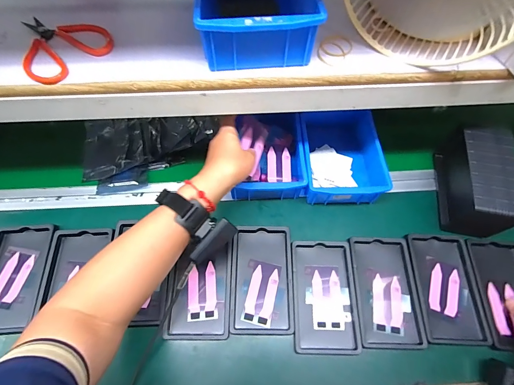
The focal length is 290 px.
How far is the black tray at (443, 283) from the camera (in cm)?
44.9
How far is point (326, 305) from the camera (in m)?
0.435
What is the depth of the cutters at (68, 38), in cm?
35.3
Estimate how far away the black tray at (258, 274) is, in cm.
45.0
